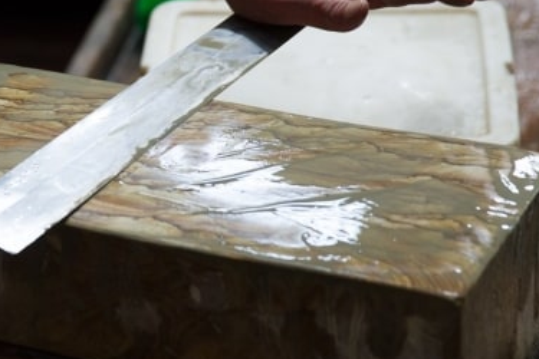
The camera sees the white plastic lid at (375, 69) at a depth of one hundred eighty-two centimetres.
